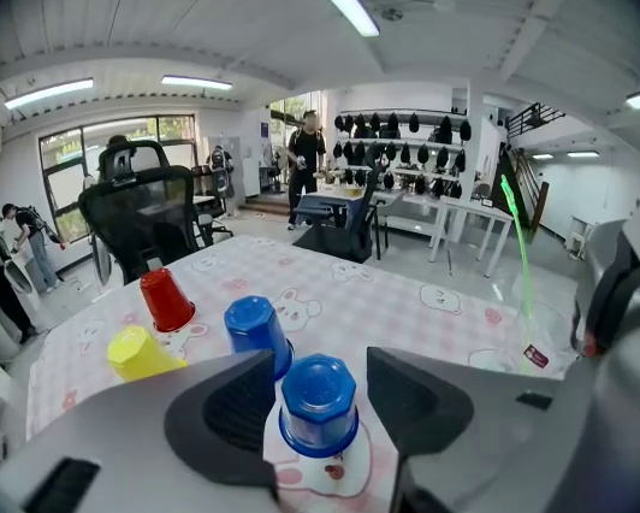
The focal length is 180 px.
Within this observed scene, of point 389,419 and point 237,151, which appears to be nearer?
point 389,419

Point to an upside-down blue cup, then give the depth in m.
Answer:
(316, 406), 0.081 m

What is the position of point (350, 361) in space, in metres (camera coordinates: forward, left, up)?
(0.194, -0.036, -0.124)

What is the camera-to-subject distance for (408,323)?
0.244 m

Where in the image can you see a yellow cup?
(142, 352)

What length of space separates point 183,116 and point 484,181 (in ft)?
23.733

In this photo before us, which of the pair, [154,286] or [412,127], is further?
[412,127]

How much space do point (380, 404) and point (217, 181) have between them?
131.10 inches

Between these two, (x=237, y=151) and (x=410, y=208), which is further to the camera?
(x=237, y=151)

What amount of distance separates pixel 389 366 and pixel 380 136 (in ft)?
10.267

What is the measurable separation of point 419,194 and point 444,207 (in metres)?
0.754

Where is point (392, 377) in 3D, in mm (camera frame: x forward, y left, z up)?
(68, -32, -53)

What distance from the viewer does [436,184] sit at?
2.203 m

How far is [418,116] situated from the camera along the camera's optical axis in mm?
2004

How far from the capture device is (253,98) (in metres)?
3.590

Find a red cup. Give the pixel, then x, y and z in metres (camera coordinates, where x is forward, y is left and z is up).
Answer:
(165, 298), at (0.208, 0.217, -0.057)

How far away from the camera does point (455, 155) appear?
1.983 m

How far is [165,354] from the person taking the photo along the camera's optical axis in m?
0.144

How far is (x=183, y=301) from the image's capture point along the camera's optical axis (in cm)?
23.6

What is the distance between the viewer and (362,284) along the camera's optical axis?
1.089 ft
